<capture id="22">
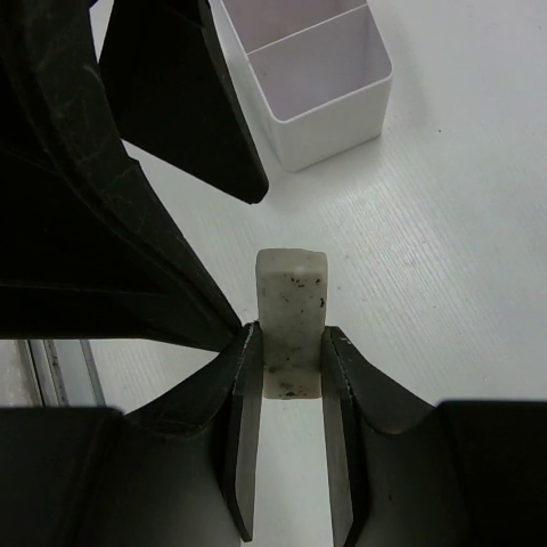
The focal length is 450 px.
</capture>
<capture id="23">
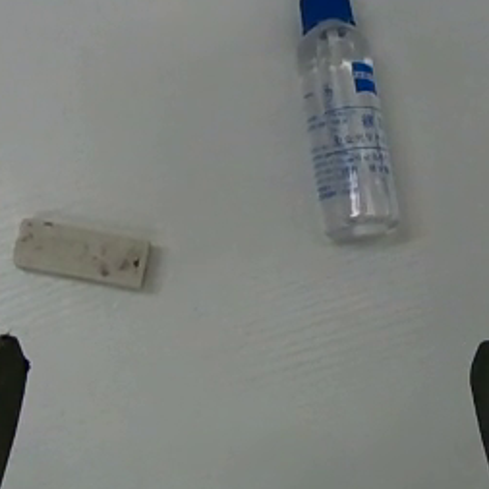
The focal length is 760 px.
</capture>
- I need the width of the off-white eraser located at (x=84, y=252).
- about 2.3cm
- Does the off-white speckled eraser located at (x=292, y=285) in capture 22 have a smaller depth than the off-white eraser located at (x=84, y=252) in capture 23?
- yes
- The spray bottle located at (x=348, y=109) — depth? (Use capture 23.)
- about 30.9cm
